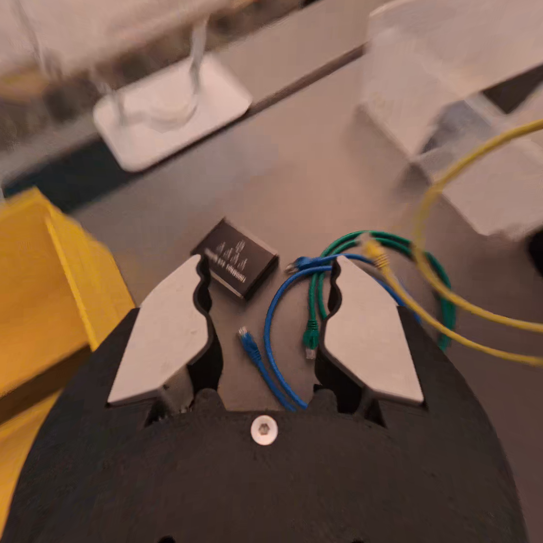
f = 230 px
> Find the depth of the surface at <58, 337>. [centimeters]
26.1 cm from the camera.
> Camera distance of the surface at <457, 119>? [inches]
I'd estimate 9.3 in.
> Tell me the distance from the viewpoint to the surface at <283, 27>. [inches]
It's 16.9 in away.
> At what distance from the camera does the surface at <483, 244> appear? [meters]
It's 0.275 m away.
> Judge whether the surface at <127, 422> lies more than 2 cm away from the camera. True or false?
true
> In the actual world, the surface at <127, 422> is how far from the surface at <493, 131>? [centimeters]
Estimated: 33.4 cm.
